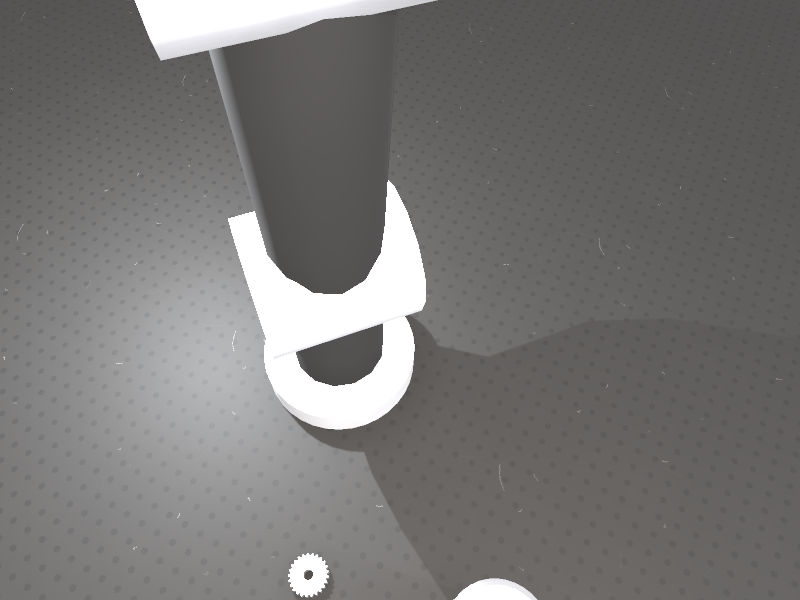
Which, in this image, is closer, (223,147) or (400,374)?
(400,374)

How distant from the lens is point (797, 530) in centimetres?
50.6

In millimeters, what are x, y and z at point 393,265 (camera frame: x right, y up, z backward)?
(-4, 23, -402)

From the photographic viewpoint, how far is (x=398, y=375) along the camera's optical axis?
53.6 centimetres

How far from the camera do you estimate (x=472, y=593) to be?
367 mm

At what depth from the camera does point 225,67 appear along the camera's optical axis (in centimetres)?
23.6

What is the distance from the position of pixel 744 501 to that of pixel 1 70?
0.984 m

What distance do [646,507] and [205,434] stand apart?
0.389m

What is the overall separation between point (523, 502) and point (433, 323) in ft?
0.617

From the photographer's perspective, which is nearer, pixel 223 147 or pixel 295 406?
pixel 295 406

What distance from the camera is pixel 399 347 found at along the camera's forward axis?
551mm

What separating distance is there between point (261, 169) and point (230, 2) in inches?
4.46

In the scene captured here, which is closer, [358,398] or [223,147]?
[358,398]

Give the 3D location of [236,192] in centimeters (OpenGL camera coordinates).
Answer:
(-18.7, 12.3, -68.9)

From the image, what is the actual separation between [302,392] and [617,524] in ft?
0.947

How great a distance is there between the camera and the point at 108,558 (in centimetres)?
48.6

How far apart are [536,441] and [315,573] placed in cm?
21.9

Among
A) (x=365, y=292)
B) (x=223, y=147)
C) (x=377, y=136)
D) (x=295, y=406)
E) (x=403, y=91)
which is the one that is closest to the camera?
(x=377, y=136)

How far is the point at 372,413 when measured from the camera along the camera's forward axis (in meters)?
0.529

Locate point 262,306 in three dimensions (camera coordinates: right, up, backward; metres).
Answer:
(-0.087, -0.004, -0.385)

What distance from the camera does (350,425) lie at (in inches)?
21.09

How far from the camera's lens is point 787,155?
734mm

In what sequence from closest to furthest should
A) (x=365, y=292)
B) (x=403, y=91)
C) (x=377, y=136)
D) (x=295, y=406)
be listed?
(x=377, y=136) → (x=365, y=292) → (x=295, y=406) → (x=403, y=91)
